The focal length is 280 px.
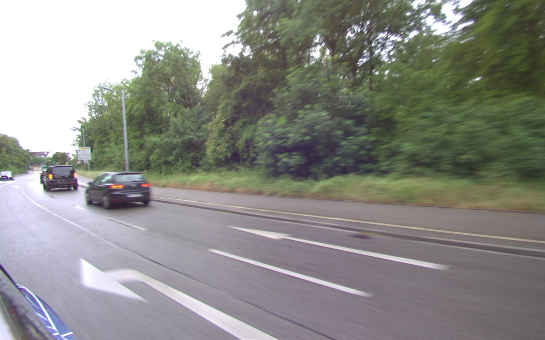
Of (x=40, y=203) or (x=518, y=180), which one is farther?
(x=40, y=203)

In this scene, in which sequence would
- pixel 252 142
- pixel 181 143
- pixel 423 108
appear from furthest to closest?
pixel 181 143 > pixel 252 142 > pixel 423 108

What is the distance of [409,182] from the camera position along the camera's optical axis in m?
9.01

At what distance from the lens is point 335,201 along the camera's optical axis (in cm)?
1035

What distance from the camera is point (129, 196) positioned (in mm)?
10350

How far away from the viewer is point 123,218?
31.4ft

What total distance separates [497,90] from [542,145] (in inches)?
153

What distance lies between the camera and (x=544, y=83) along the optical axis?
11.1 metres

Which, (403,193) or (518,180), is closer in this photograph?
(518,180)

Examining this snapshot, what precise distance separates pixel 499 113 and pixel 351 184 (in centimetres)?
524

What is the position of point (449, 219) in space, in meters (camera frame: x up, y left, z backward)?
(-1.18, -4.31, -6.74)

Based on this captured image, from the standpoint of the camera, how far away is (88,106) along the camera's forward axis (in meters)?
51.1

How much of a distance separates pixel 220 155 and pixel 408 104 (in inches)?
495

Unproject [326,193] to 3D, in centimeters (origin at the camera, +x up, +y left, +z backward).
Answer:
(-93, -222, -1085)

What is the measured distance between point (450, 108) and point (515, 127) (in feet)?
6.85

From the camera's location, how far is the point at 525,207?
7.03 m

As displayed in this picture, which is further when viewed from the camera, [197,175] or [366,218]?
[197,175]

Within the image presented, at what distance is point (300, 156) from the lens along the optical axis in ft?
41.9

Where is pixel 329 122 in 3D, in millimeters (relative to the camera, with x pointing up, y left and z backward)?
(1876, -2526, -11750)

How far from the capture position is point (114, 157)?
125 ft

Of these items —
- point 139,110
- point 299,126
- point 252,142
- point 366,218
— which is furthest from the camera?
point 139,110

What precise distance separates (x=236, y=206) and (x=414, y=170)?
22.0 feet

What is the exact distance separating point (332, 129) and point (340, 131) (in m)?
0.60
